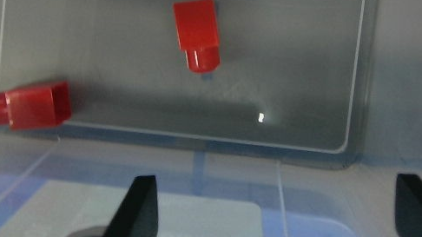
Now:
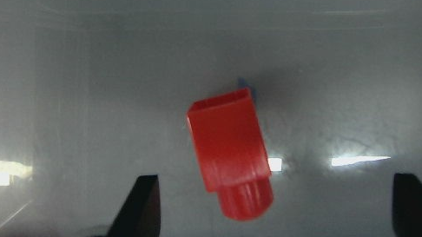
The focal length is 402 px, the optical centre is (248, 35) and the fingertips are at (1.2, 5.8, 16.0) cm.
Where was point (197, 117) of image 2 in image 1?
[179, 6]
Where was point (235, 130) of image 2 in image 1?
[201, 16]
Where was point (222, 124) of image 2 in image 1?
[194, 12]
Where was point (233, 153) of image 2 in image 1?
[198, 29]
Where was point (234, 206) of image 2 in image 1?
[195, 61]
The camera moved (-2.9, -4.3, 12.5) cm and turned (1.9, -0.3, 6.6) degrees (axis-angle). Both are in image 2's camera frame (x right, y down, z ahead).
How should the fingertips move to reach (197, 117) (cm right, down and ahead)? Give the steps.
In image 1: (179, 6)
Lens distortion: small
Without the rotation = (179, 6) rotated by (-1.9, 0.3, -6.6) degrees = (179, 27)
Disparity in y = 27 − 117 = -90 px
Pixels from centre = 27 − 35 = -8 px
Depth = (focal length × move down − pixels from centre × move ahead) ÷ disparity = (402 × (-4.3) − (-8) × 12.5) ÷ (-90) = (-1728.6 − (-100)) ÷ (-90) = -1628.6 ÷ (-90) = 18.1 cm
Right of the camera = (x − centre x) × depth ÷ focal length = (197 − 248) × 18.1 ÷ 402 = -2.3 cm
Down from the camera = (y − centre y) × depth ÷ focal length = (117 − 35) × 18.1 ÷ 402 = 3.7 cm
From the fingertips = (right, down, depth) − fingertips = (-2.3, 3.7, 18.1) − (1.2, 5.8, 16.0) = (-3.5, -2.1, 2.1) cm
Would closing now pinch that exact spot? no
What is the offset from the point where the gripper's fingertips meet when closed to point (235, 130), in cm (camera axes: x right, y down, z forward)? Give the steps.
In image 1: (201, 16)
Lens distortion: small
Without the rotation = (201, 16) rotated by (-1.9, 0.3, -6.6) degrees = (202, 35)
Disparity in y = 35 − 130 = -95 px
Pixels from centre = 35 − 35 = 0 px
Depth = (focal length × move down − pixels from centre × move ahead) ÷ disparity = (402 × (-4.3) − 0 × 12.5) ÷ (-95) = (-1728.6 − 0) ÷ (-95) = -1728.6 ÷ (-95) = 18.2 cm
Right of the camera = (x − centre x) × depth ÷ focal length = (235 − 248) × 18.2 ÷ 402 = -0.6 cm
Down from the camera = (y − centre y) × depth ÷ focal length = (130 − 35) × 18.2 ÷ 402 = 4.3 cm
From the fingertips = (right, down, depth) − fingertips = (-0.6, 4.3, 18.2) − (1.2, 5.8, 16.0) = (-1.8, -1.5, 2.2) cm
Would closing now pinch that exact spot? no
